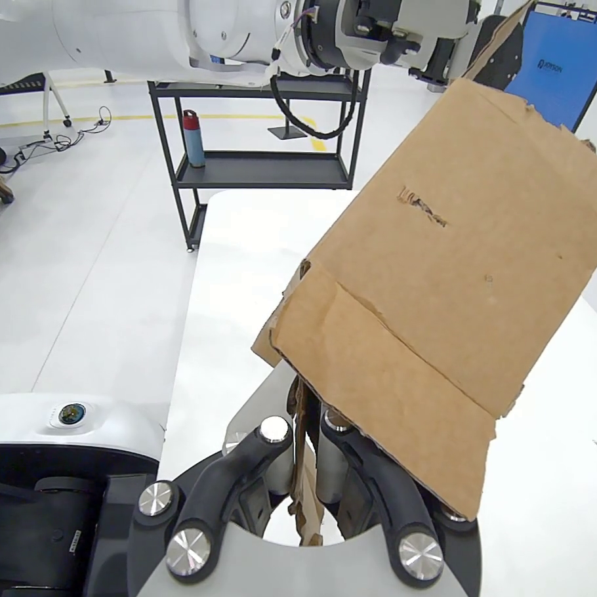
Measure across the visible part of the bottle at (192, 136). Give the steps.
Real size ≈ 21.6 cm
Opposite edges: (188, 109), (197, 166)
Apparent size = sqrt((197 - 188)^2 + (166 - 109)^2) = 58 px
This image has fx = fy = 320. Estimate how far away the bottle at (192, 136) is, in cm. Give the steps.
Depth = focal length * real size / apparent size = 320 * 21.6 / 58 = 119.2 cm
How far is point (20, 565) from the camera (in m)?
0.497
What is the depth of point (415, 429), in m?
0.076
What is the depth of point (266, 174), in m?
1.281
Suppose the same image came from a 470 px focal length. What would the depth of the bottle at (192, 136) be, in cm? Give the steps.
Depth = focal length * real size / apparent size = 470 * 21.6 / 58 = 175.0 cm
